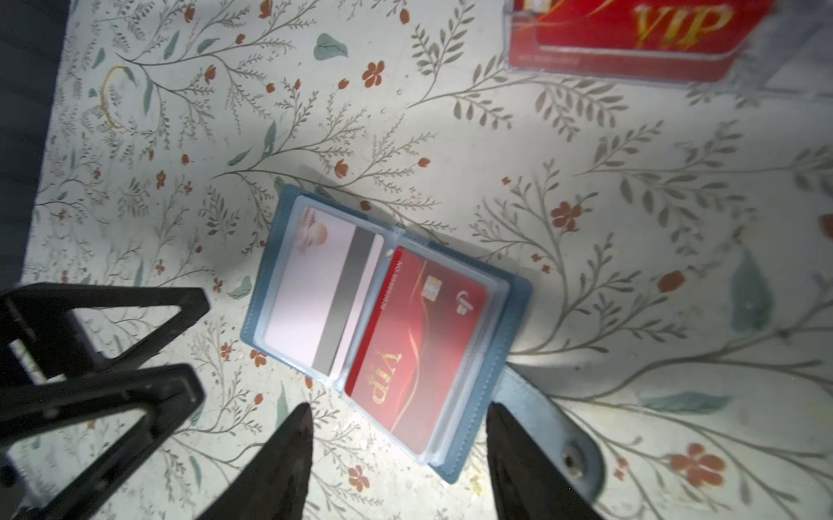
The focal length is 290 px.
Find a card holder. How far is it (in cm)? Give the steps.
Pixel: (383, 313)
Edge pixels: (254, 284), (495, 384)
Size in the image = sqrt((495 - 254)**2 + (384 - 284)**2) = 261 px
Real size ~ 15.8 cm
Distance from the camera = focal length * real size / size in the image = 290 * 15.8 / 261 = 17.6 cm
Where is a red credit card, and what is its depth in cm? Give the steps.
Pixel: (429, 304)
Edge pixels: (380, 423), (444, 266)
Size in the image = sqrt((444 - 380)**2 + (423 - 266)**2) = 170 px
Real size ~ 8.8 cm
Distance from the camera = focal length * real size / size in the image = 290 * 8.8 / 170 = 15.0 cm
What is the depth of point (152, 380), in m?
0.091
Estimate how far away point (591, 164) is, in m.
0.137
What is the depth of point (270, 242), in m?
0.194
